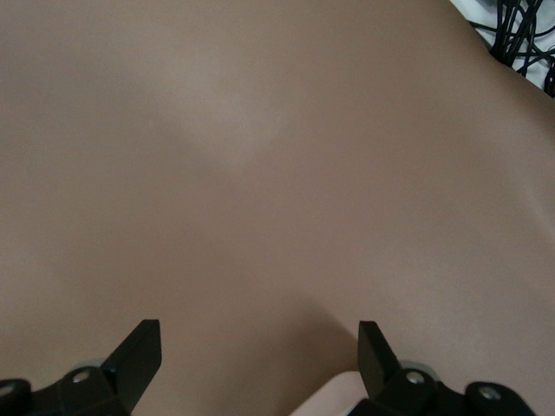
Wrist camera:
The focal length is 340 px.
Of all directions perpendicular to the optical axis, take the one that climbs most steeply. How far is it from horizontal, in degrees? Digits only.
3
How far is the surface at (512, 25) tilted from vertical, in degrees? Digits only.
87
